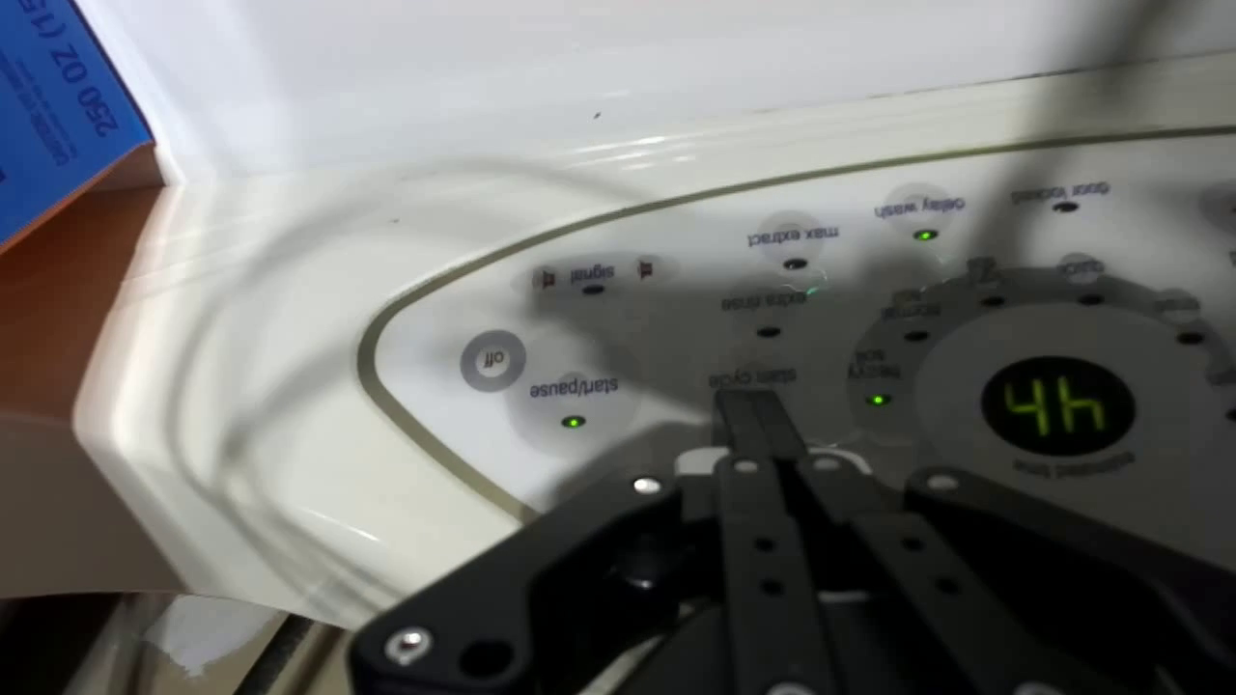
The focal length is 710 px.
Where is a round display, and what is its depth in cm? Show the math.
Pixel: (1057, 402)
Edges: (1058, 356), (1058, 456)
Span in the image = 456 - 356 = 100 px
True span ≈ 2.5 cm
Depth = focal length * true span / span in the image = 710 * 2.5 / 100 = 17.8 cm
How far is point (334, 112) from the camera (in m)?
0.224
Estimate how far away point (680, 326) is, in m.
0.190
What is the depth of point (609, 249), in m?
0.205
